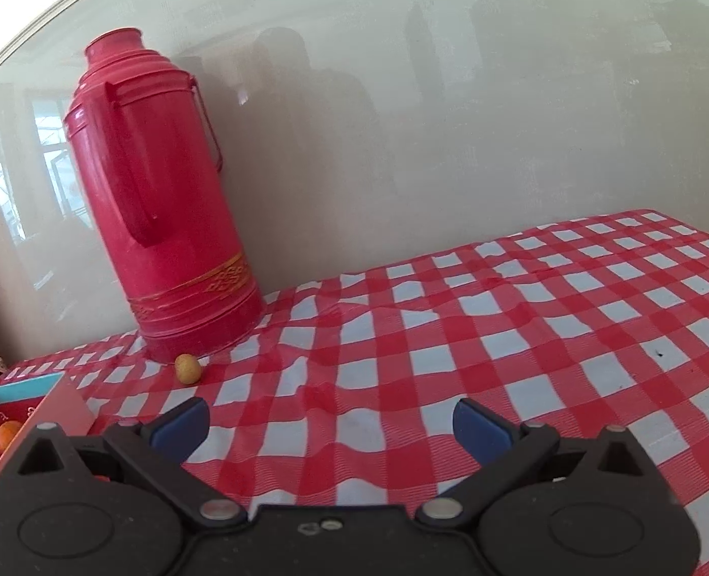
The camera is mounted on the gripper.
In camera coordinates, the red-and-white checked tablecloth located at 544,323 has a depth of 27 cm.
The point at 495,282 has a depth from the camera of 35 cm.
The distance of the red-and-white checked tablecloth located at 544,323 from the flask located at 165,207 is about 34 cm.
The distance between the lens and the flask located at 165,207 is 31 cm.
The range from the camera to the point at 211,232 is 35 cm.
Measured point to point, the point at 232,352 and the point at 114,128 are 24 cm apart.
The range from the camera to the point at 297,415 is 25 cm.
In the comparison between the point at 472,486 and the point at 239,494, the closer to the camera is the point at 472,486.
